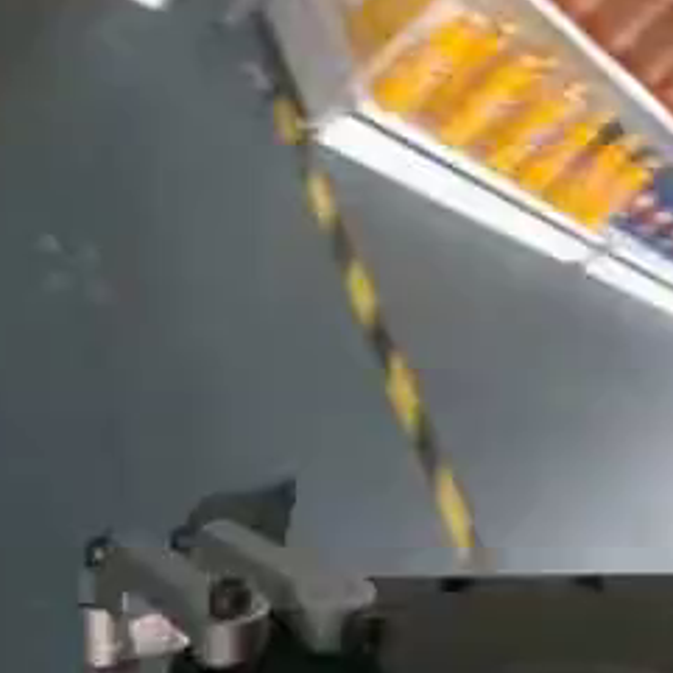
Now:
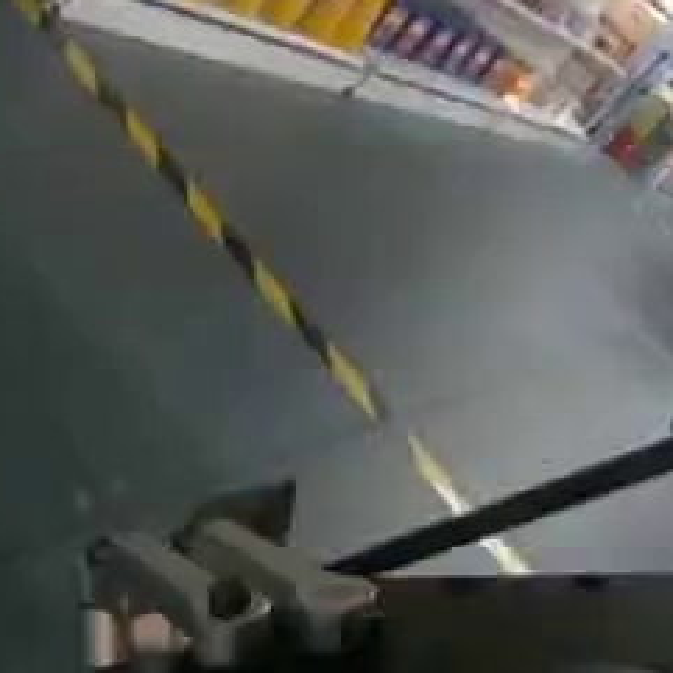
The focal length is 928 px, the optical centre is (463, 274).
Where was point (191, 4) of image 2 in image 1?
[446, 152]
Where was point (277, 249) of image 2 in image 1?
[467, 447]
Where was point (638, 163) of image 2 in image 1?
out of view
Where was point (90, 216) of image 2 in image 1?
[284, 378]
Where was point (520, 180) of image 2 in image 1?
out of view
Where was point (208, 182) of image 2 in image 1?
[413, 352]
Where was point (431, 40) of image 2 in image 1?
out of view
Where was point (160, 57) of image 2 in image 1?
[400, 197]
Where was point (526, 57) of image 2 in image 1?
out of view
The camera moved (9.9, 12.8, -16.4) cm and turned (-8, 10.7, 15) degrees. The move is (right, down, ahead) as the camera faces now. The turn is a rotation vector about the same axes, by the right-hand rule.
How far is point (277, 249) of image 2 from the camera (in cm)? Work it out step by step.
Same point in image 1: (467, 447)
Lens distortion: small
Corrected for the turn = (467, 447) rotated by (8, -10.7, -15) degrees = (323, 334)
Shift in y = 334 - 249 = 85 px
Pixels from centre = 334 - 274 = 60 px
Depth = (focal length * move down - pixels from centre * move ahead) / shift = (928 * 12.8 - 60 * (-16.4)) / 85 = (11878.4 - (-984)) / 85 = 12862.4 / 85 = 151.3 cm
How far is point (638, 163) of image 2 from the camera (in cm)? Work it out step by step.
Same point in image 1: out of view, so can't triangulate
Depth by eye ~ 486.6 cm
